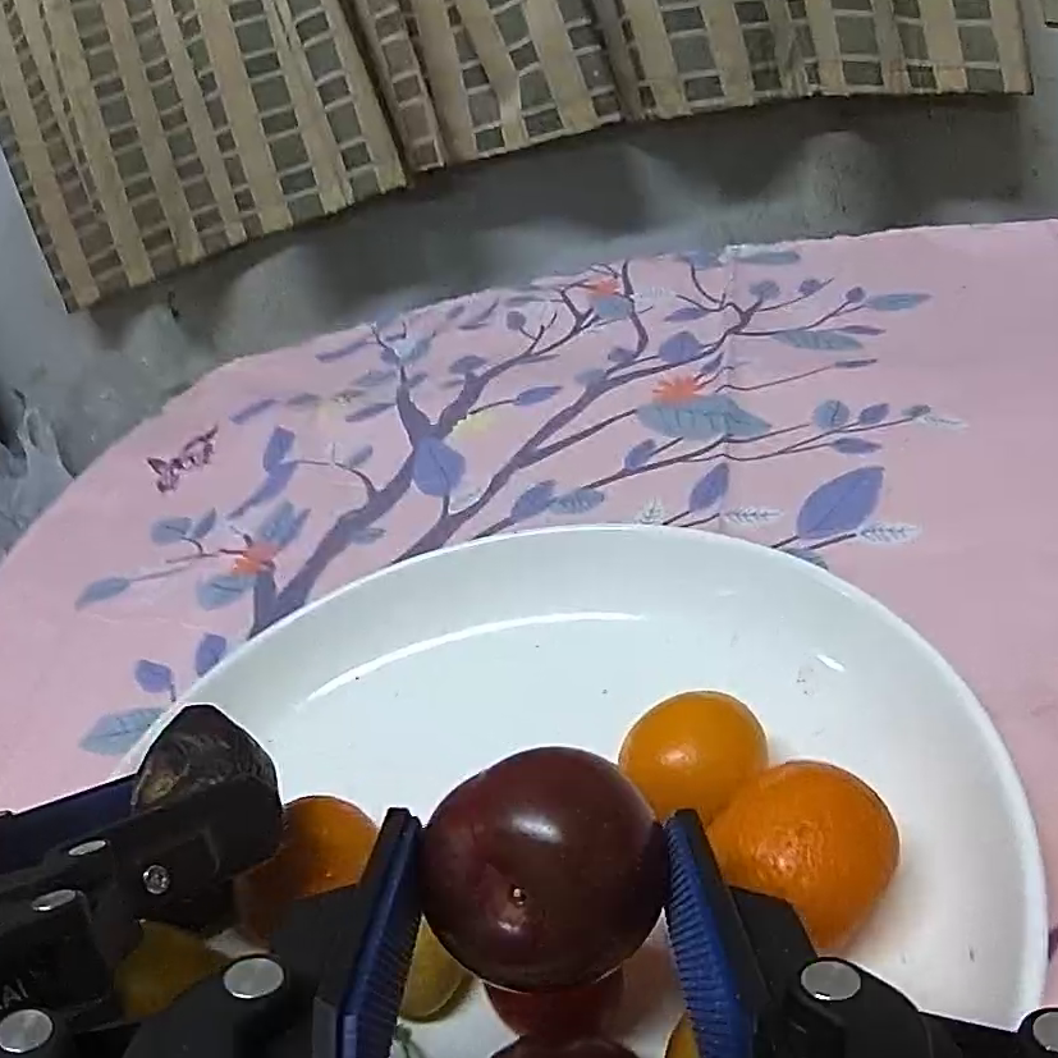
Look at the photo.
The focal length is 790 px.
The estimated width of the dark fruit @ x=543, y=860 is 3.7 centimeters.
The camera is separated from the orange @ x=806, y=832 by 13.7 centimeters.
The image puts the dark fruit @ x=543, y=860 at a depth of 10.7 centimeters.
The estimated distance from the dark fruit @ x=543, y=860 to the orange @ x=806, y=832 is 5.7 centimeters.
